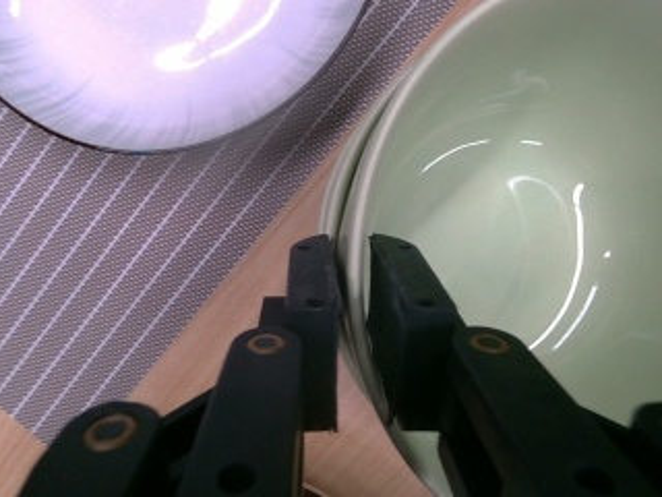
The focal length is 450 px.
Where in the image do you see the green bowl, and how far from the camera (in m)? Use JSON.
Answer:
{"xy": [569, 208], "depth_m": 0.182}

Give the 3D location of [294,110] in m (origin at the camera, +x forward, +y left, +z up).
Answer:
(0.196, 0.016, 0.060)

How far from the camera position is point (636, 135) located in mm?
150

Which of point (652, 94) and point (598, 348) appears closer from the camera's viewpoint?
point (652, 94)

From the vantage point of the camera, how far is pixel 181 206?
20.1cm

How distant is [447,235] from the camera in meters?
0.185

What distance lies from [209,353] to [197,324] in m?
0.015

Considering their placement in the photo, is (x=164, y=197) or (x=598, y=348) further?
(x=164, y=197)

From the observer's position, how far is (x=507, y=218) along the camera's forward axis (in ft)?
0.609

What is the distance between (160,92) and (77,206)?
6.6cm

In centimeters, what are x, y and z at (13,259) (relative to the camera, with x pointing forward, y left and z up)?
(20.4, 15.1, -0.5)

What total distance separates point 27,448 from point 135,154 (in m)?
0.163

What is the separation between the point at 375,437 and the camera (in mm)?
210

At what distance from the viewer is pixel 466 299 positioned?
190mm

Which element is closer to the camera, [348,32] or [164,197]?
[348,32]

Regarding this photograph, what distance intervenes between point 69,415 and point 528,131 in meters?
0.240

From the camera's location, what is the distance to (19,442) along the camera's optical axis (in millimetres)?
214

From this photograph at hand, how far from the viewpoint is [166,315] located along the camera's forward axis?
8.10 inches
